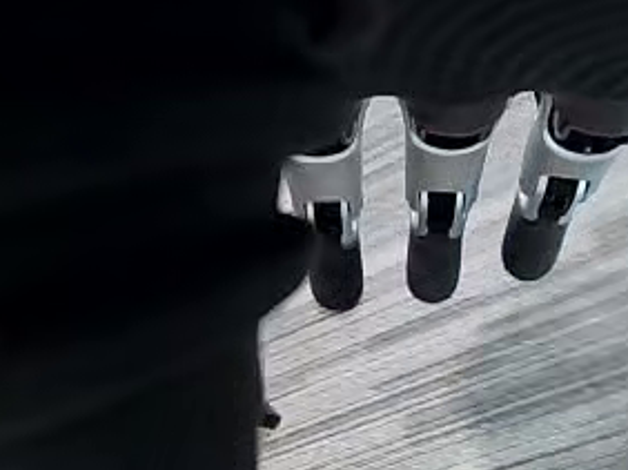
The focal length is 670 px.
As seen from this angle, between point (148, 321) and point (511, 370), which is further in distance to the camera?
point (511, 370)

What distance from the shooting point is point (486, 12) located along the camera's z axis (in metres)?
0.060

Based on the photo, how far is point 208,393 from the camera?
61 mm

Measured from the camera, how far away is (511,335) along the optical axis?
0.576 meters

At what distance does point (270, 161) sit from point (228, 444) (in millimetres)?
27

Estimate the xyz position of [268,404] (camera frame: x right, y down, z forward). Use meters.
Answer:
(-0.046, 0.173, 0.681)

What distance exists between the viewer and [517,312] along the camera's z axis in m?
0.578

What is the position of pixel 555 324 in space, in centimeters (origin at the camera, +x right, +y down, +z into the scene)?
(20.9, 7.6, 55.8)

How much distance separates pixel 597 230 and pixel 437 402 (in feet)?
0.681

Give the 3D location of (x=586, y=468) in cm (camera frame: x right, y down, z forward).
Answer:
(22.4, 19.1, 51.2)

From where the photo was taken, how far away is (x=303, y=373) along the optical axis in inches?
26.43

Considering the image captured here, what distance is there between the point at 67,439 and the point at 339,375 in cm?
60.8

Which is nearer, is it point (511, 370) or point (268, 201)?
point (268, 201)

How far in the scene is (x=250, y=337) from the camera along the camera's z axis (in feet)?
0.213

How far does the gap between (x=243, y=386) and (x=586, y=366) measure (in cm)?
53.4

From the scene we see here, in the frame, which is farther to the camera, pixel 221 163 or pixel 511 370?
pixel 511 370

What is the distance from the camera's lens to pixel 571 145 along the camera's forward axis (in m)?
0.121

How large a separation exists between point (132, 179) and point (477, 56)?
34 millimetres

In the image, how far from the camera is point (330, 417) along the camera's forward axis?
0.643 meters

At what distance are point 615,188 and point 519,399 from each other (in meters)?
0.201

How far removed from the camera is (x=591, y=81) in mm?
72
